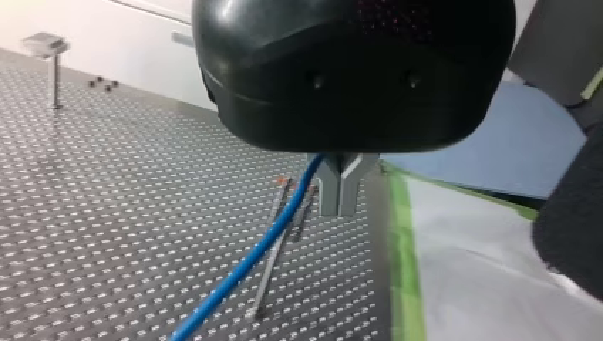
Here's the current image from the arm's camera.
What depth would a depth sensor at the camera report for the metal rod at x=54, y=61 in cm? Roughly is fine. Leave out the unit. 64
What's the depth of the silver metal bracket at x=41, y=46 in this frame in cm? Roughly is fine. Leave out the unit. 59
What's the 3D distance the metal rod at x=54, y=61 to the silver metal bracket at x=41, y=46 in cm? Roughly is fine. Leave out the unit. 5
